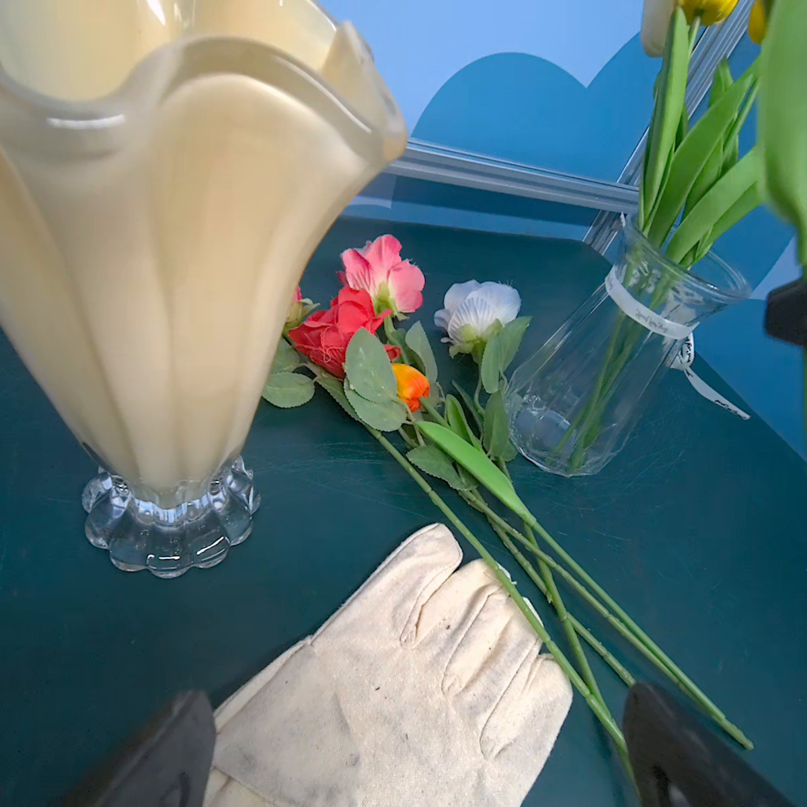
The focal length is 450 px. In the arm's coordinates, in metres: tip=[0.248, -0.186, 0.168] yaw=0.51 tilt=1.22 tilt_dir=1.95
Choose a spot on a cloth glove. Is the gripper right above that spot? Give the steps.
Cloth glove: at (413, 707)
Where the gripper would land: (309, 782)
Offset right in the image ≈ 0.050 m
Offset up in the image ≈ 0.032 m
Image right, in the arm's axes = (cos(yaw), sin(yaw)) = (cos(0.51), sin(0.51)) = (0.873, 0.488)
Image up, in the arm's axes = (-sin(yaw), cos(yaw)) = (-0.488, 0.873)
Move = offset right × image right + offset up × image up = 0.050 × (0.873, 0.488) + 0.032 × (-0.488, 0.873) = (0.028, 0.052) m
Goal = tip + move = (0.248, -0.186) + (0.028, 0.052) = (0.276, -0.134) m
Length of the move = √(0.028² + 0.052²) = 0.059 m
Lined up (within 0.02 m)? 0.059 ≥ 0.02, so no
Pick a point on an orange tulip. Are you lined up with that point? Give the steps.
Orange tulip: at (413, 385)
Where the gripper would land: (309, 782)
Offset right in the image ≈ 0.038 m
Offset up in the image ≈ 0.230 m
Image right, in the arm's axes = (cos(yaw), sin(yaw)) = (cos(0.51), sin(0.51)) = (0.873, 0.488)
Image up, in the arm's axes = (-sin(yaw), cos(yaw)) = (-0.488, 0.873)
Move = offset right × image right + offset up × image up = 0.038 × (0.873, 0.488) + 0.230 × (-0.488, 0.873) = (-0.079, 0.219) m
Goal = tip + move = (0.248, -0.186) + (-0.079, 0.219) = (0.169, 0.033) m
Length of the move = √((-0.079)² + 0.219²) = 0.233 m
Lined up (within 0.02 m)? 0.233 ≥ 0.02, so no
